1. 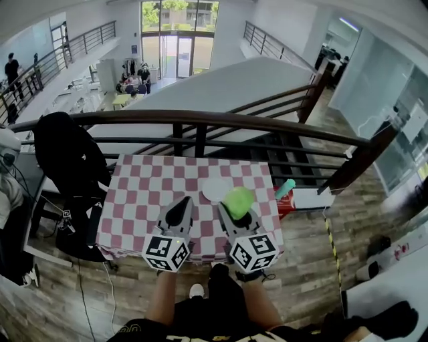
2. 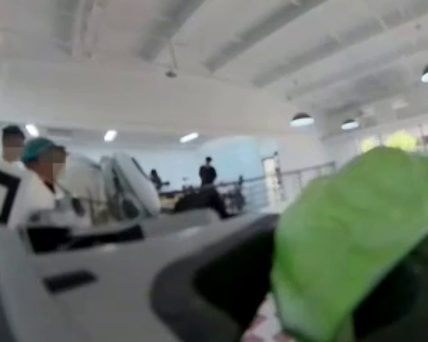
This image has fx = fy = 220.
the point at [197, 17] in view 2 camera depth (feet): 9.9
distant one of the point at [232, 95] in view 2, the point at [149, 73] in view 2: point at [232, 95] in view 2
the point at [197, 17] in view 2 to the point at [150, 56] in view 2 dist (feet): 5.7
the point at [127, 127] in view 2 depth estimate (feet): 15.5
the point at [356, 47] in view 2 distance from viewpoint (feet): 11.9
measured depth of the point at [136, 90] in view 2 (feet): 15.5
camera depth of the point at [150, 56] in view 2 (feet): 14.4
